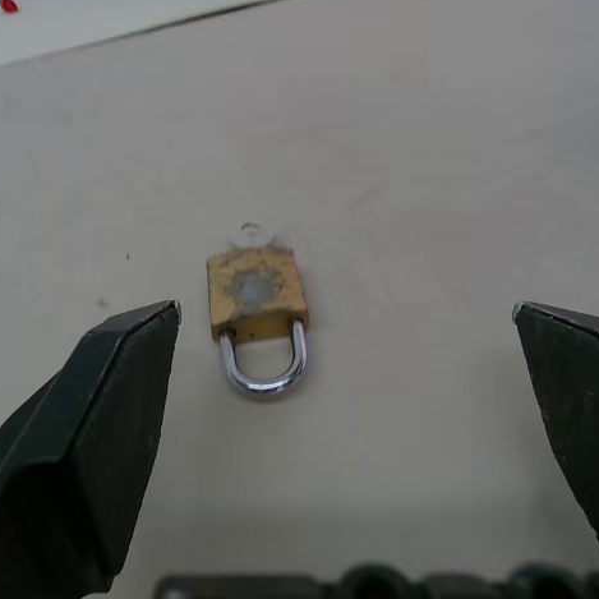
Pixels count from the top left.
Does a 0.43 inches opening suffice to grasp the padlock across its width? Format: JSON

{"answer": false}

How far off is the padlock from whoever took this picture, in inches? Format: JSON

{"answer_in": 4.6}

